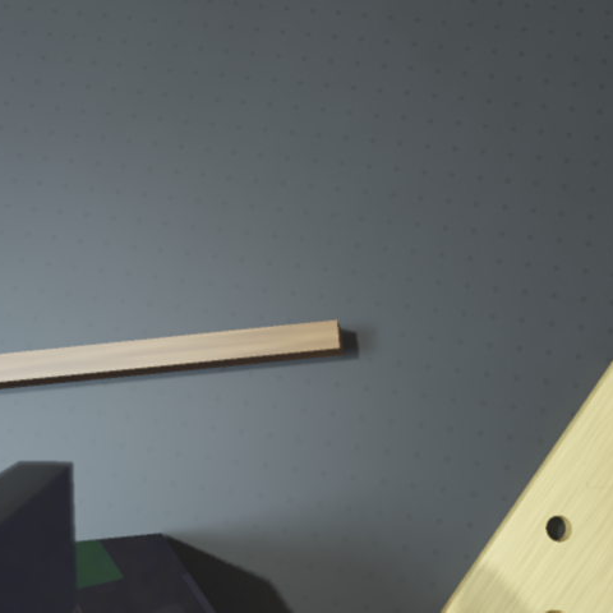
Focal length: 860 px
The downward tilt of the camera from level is 75°.
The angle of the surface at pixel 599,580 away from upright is 90°.
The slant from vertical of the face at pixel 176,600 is 0°.
